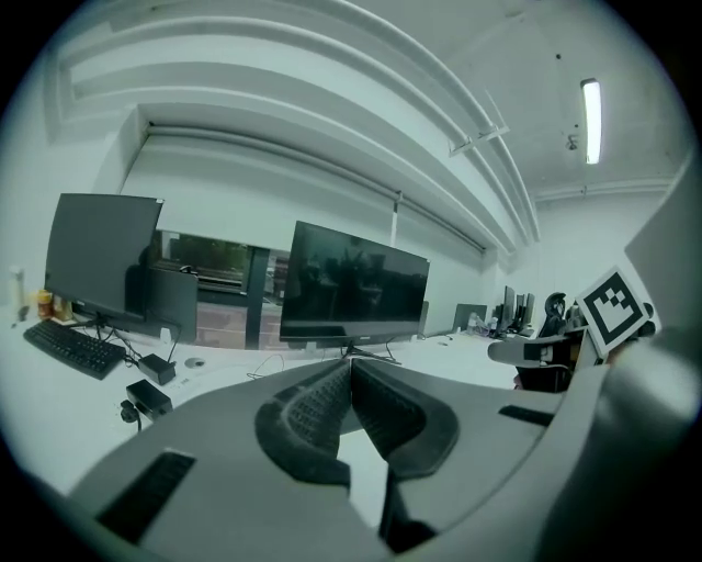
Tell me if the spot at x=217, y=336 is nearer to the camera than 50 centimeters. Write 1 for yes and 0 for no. 0
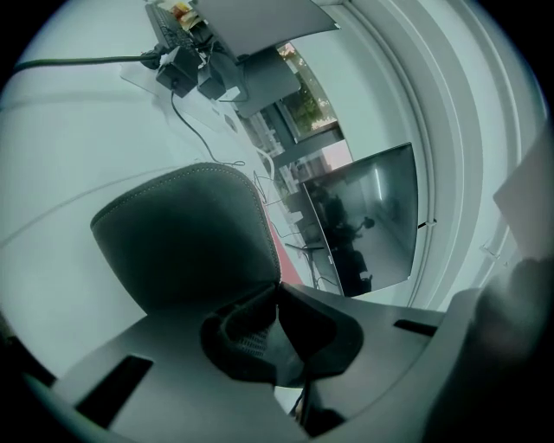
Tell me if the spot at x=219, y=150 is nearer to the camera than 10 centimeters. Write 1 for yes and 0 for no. 0
